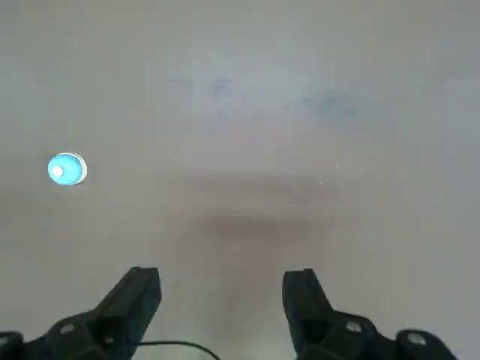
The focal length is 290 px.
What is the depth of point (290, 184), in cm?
56.6
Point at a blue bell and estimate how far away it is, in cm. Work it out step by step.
Pixel: (67, 166)
Edge pixels: (67, 152), (67, 184)
Apparent span = 184 - 152 = 32 px
Actual span ~ 6.1 cm
Distance = focal length * actual span / apparent span = 290 * 6.1 / 32 = 55.3 cm
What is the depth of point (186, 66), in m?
0.52
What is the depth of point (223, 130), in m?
0.55
